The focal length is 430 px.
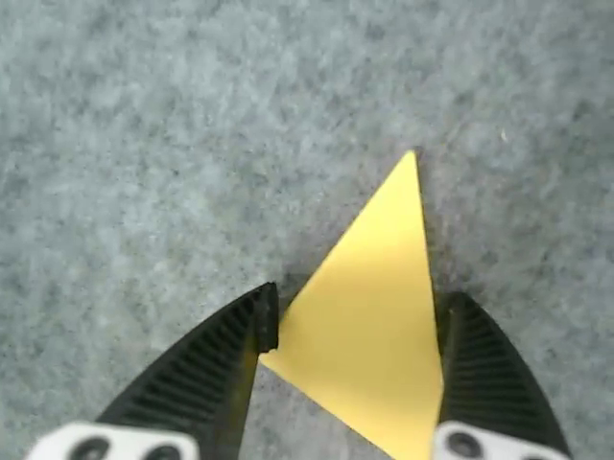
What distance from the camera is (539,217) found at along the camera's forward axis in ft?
0.380

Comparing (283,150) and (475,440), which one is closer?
(475,440)

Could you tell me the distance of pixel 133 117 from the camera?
12.1 cm

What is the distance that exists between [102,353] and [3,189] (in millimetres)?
56

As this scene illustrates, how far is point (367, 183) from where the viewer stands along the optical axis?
0.118 m

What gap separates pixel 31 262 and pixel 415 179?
0.113 metres

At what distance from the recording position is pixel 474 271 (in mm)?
119

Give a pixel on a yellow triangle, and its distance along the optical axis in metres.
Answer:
(374, 288), 0.115 metres

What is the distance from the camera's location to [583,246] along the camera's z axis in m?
0.116

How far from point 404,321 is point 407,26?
7.7cm

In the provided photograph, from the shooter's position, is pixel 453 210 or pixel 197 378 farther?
pixel 453 210

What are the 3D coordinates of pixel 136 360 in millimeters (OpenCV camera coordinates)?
(-54, 39, 129)

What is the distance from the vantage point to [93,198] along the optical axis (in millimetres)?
124

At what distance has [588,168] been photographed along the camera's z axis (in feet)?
0.372

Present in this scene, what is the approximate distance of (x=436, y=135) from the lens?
115 mm

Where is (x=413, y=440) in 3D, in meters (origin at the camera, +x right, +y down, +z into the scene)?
(0.027, 0.058, 0.119)

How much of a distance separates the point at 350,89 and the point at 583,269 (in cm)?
7.9
